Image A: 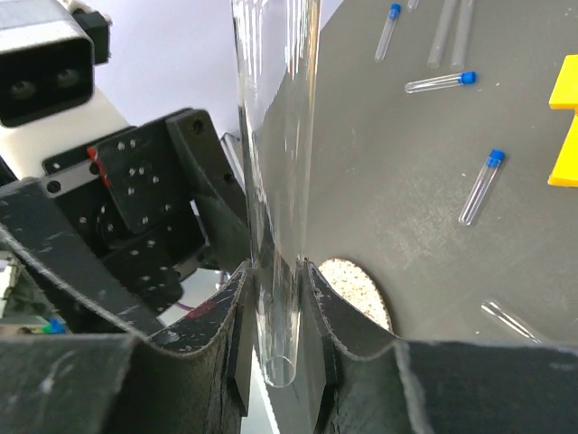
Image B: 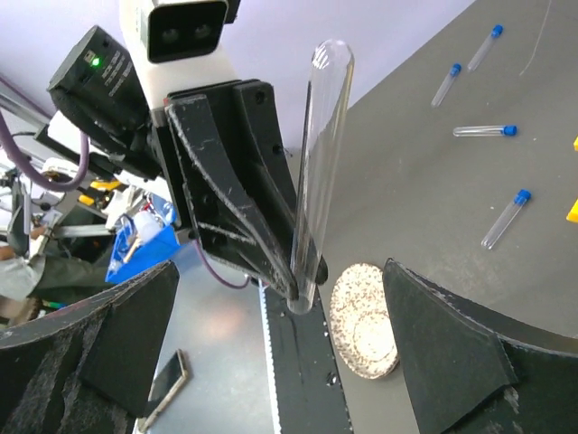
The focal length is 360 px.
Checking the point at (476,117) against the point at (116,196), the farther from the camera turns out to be the point at (116,196).
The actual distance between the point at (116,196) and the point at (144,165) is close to 119.1 centimetres.
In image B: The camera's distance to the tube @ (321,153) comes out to 13.5 centimetres.
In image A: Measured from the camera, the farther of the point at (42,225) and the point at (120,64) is the point at (120,64).
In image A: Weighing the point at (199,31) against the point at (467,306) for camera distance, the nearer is the point at (467,306).
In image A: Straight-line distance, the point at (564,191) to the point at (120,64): 67.5 centimetres.
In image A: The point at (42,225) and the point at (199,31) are 58.9 centimetres apart.
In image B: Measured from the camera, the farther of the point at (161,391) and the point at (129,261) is the point at (129,261).
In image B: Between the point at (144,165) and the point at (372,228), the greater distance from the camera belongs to the point at (372,228).
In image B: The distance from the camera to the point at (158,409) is 71.6 centimetres.
